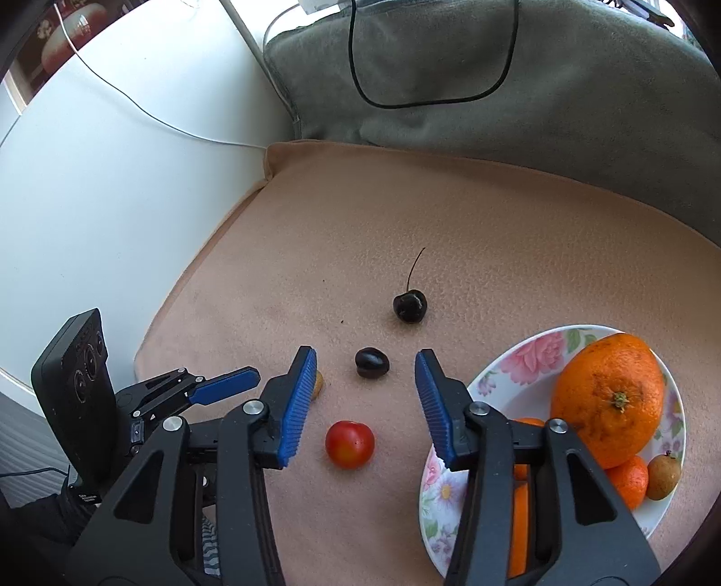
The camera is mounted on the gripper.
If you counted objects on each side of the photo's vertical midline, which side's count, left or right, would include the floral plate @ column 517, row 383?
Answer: Right
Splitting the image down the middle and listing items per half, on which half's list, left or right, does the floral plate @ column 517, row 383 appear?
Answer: Right
